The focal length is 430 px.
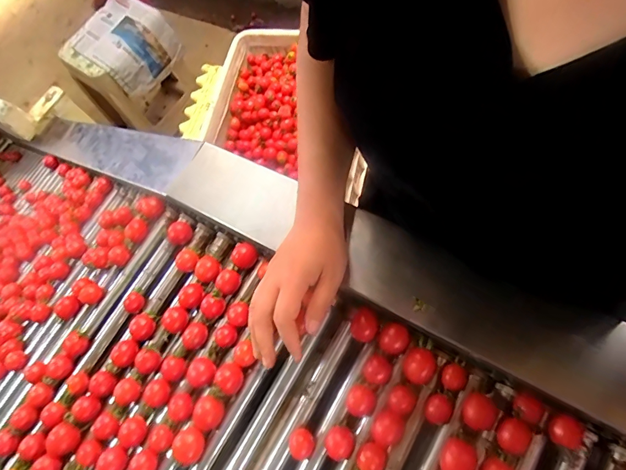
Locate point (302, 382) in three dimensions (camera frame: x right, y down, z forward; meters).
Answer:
(-0.011, 0.157, 0.455)

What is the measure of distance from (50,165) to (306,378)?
2.443 feet

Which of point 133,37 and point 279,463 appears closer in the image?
point 279,463

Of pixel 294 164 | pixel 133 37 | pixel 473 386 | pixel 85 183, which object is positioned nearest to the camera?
pixel 473 386

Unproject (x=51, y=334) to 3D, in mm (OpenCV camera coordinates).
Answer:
(-341, 130, 556)

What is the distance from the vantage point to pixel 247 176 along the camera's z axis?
55.9cm

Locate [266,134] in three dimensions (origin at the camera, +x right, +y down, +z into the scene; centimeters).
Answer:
(-11.0, -23.8, 100.7)

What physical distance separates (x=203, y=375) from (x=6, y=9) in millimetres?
2633

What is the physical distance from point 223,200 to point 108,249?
163 millimetres

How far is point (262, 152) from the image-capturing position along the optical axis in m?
1.014

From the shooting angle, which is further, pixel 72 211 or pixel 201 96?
pixel 201 96

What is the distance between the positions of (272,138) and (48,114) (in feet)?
1.656

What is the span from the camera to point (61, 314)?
0.538 m

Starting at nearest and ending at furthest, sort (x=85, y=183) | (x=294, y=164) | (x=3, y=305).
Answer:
1. (x=3, y=305)
2. (x=85, y=183)
3. (x=294, y=164)

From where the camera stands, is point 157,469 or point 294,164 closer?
point 157,469

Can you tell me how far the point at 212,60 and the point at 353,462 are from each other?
1.798 m

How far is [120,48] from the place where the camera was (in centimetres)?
131.2

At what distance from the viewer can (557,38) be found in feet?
0.604

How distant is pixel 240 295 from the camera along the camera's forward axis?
0.484 m

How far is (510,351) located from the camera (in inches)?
15.22

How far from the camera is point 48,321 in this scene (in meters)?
0.569

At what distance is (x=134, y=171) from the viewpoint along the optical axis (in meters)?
0.601

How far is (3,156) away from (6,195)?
327mm
